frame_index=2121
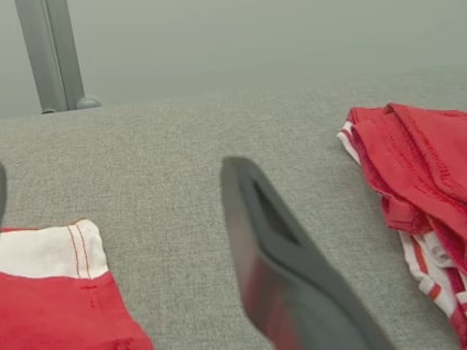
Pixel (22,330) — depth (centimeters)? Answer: Roughly 22.7 cm.
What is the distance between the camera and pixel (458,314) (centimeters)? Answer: Estimated at 25.8 cm.
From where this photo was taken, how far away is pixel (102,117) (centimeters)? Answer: Roughly 46.2 cm from the viewpoint.
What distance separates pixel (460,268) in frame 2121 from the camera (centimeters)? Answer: I'd say 26.3 cm.
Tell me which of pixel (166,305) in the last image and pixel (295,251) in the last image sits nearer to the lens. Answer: Pixel (295,251) in the last image is in front.
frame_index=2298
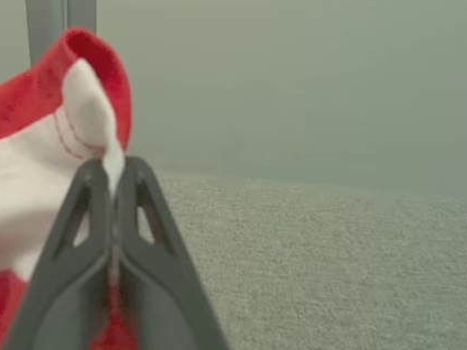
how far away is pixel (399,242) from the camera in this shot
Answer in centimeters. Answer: It's roughly 27.5 cm from the lens.
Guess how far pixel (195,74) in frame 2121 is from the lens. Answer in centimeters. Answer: 80.2 cm or so.
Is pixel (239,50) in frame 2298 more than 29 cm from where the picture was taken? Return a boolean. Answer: true
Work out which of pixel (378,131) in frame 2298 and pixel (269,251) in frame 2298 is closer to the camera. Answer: Pixel (269,251) in frame 2298, by the look of it.
